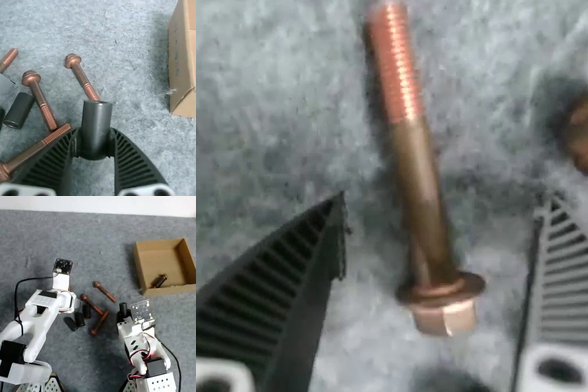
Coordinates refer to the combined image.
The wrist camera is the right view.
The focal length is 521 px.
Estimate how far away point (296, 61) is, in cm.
12.3
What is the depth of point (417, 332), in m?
0.126
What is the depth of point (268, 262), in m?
0.107
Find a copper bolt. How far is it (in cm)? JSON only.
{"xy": [412, 170], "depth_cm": 11.6}
